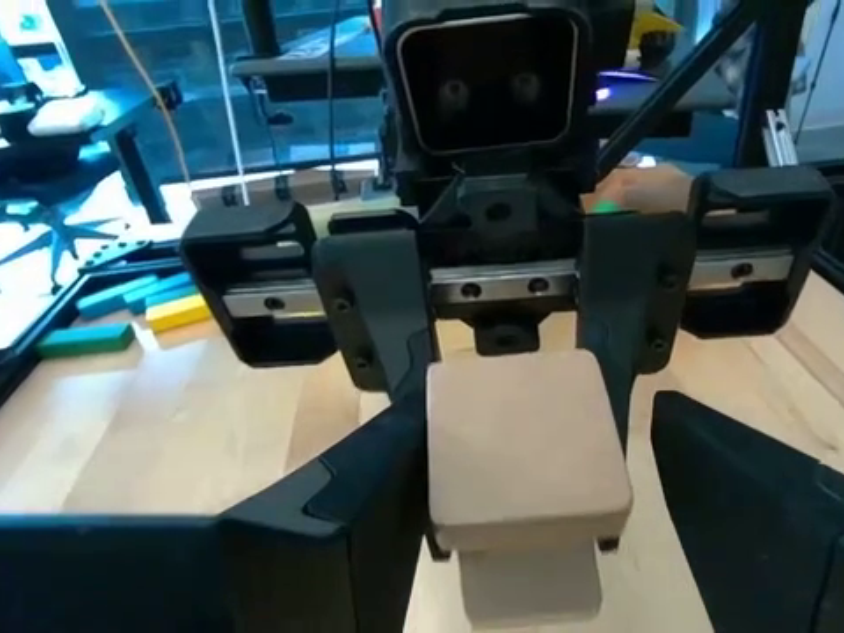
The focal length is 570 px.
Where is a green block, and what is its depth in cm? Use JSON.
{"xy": [92, 340], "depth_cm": 50.1}
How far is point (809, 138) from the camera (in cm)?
312.8
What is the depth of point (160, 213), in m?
2.239
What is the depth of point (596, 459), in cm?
8.7
